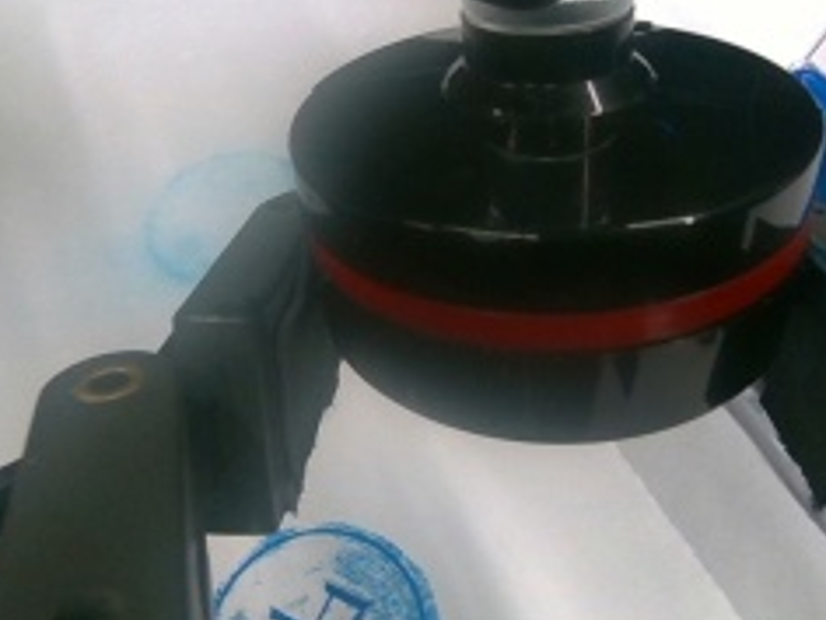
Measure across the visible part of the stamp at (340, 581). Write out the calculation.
Physical size ≈ 3.7 cm
Opposite edges: (229, 581), (425, 581)
Size in pixels = 425 - 229 = 196 px
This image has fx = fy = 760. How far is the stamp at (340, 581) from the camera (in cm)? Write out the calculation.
Distance from the camera = focal length * physical size / size in pixels = 760 * 3.7 / 196 = 14.3 cm
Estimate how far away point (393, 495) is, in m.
0.154
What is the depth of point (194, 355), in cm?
6.5
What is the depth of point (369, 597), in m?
0.141
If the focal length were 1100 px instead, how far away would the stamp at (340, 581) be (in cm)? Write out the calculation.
Distance from the camera = focal length * physical size / size in pixels = 1100 * 3.7 / 196 = 20.8 cm
